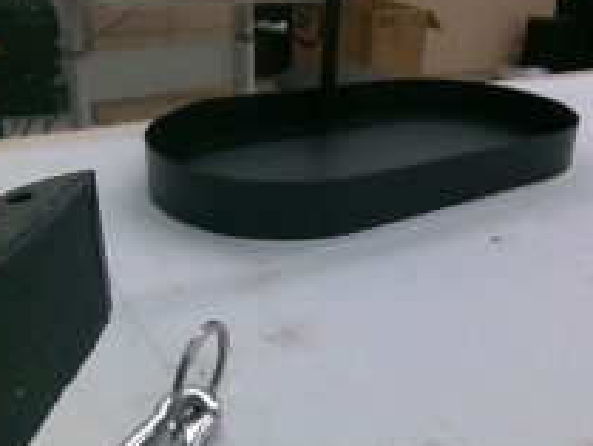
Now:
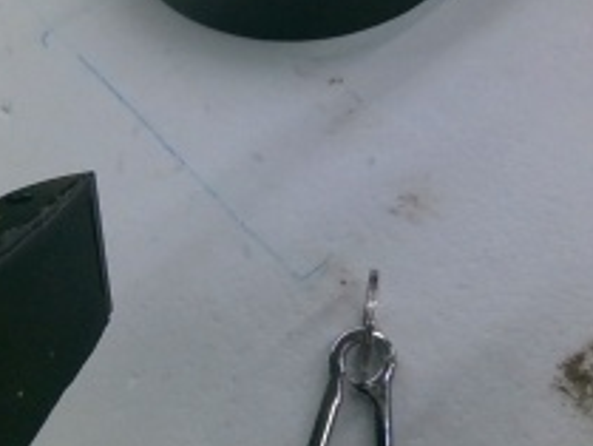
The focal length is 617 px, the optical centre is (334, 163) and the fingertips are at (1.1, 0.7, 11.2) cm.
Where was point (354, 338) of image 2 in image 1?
[187, 401]
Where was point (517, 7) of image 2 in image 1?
[429, 246]
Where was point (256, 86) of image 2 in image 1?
[199, 256]
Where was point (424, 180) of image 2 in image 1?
[306, 325]
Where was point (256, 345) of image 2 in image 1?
[101, 401]
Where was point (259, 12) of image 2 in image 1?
[222, 207]
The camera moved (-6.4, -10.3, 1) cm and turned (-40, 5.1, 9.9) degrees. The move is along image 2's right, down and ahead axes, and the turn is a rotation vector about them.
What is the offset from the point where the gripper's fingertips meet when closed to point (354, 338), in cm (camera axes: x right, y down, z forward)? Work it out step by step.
Match in image 1: (187, 401)
Lens distortion: small
Corrected for the turn = (187, 401) rotated by (40, -5.1, -9.9) degrees = (136, -19)
Shift in y = -19 - 338 = -357 px
Pixels from centre = -19 - 163 = -182 px
Depth = (focal length × move down - pixels from centre × move ahead) / shift = (617 × (-10.3) - (-182) × 1) / (-357) = (-6355.1 - (-182)) / (-357) = -6173.1 / (-357) = 17.3 cm
Right of the camera = (x - centre x) × depth / focal length = (354 - 334) × 17.3 / 617 = 0.6 cm
Down from the camera = (y - centre y) × depth / focal length = (338 - 163) × 17.3 / 617 = 4.9 cm
Offset = (right, down, depth) - fingertips = (0.6, 4.9, 17.3) - (1.1, 0.7, 11.2) = (-0.5, 4.2, 6.1) cm
Between the fingers? no
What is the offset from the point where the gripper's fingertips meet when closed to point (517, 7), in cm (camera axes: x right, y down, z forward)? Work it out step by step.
Match in image 1: (429, 246)
Lens distortion: small
Corrected for the turn = (429, 246) rotated by (40, -5.1, -9.9) degrees = (355, -241)
Shift in y = -241 - 7 = -248 px
Pixels from centre = -241 - 163 = -404 px
Depth = (focal length × move down - pixels from centre × move ahead) / shift = (617 × (-10.3) - (-404) × 1) / (-248) = (-6355.1 - (-404)) / (-248) = -5951.1 / (-248) = 24.0 cm
Right of the camera = (x - centre x) × depth / focal length = (517 - 334) × 24.0 / 617 = 7.1 cm
Down from the camera = (y - centre y) × depth / focal length = (7 - 163) × 24.0 / 617 = -6.1 cm
Offset = (right, down, depth) - fingertips = (7.1, -6.1, 24.0) - (1.1, 0.7, 11.2) = (6.0, -6.8, 12.8) cm
Between the fingers? no
